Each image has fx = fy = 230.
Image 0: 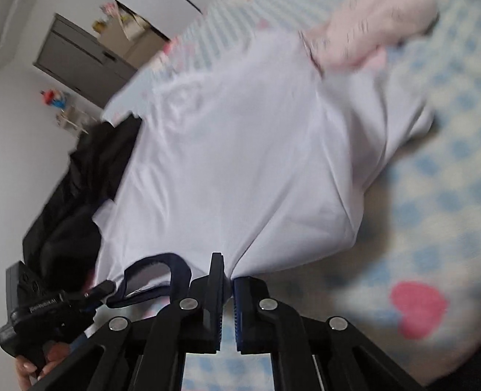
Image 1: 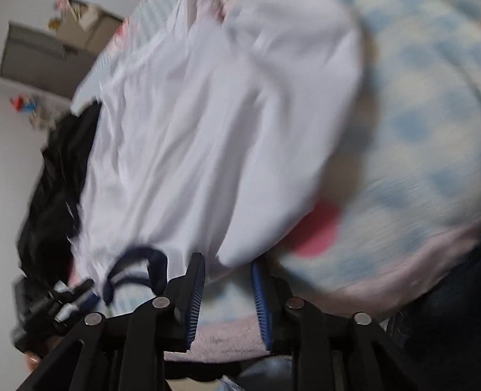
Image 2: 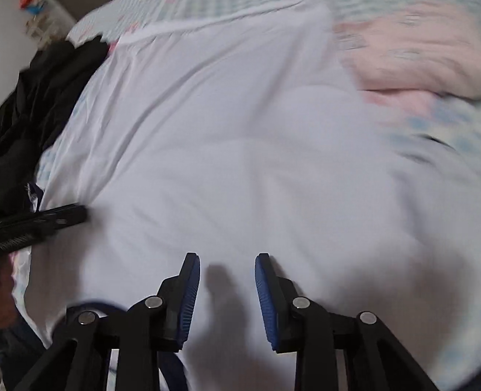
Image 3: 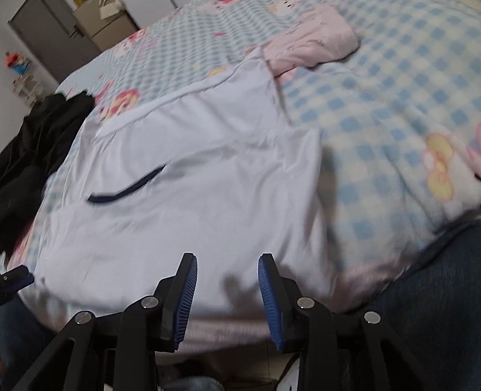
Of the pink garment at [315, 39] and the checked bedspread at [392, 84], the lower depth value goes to the checked bedspread.
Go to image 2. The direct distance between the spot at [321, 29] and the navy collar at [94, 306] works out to 37.6 cm.
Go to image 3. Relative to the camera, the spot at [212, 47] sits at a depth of 43.6 cm.
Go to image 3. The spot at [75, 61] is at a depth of 192.2 cm.
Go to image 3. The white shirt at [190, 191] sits 19.5 cm from the camera.
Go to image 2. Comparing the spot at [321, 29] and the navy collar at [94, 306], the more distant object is the spot at [321, 29].
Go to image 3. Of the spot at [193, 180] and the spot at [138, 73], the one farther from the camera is the spot at [138, 73].
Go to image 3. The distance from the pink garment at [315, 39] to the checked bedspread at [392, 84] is 13.5 cm.
